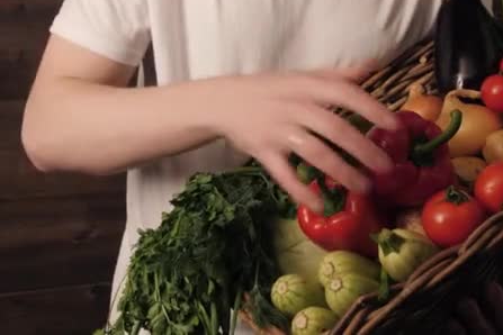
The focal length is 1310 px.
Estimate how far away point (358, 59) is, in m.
1.666
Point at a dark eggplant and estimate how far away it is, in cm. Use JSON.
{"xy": [466, 42], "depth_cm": 168.2}
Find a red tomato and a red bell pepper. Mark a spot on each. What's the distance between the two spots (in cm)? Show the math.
Red tomato: at (451, 217), depth ≈ 141.2 cm
Red bell pepper: at (414, 160), depth ≈ 145.8 cm
Gap in the image plane ≈ 7.2 cm
Depth gap = 145.8 - 141.2 = 4.6 cm
Distance = √(gap in the image plane² + depth gap²) = √(7.2² + 4.6²) = 8.5 cm
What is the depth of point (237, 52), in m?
1.604
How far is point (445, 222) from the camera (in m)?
1.411
